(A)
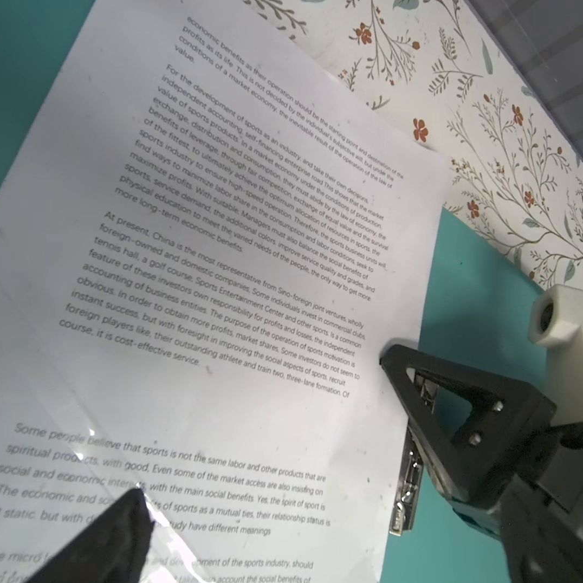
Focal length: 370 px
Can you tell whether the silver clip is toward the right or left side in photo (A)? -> right
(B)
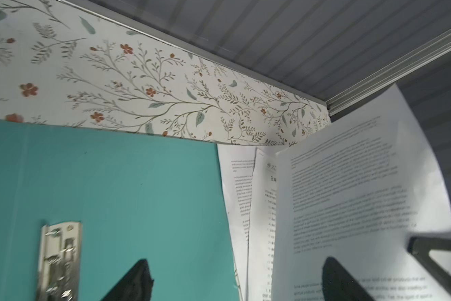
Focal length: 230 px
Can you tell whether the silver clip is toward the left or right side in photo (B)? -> left
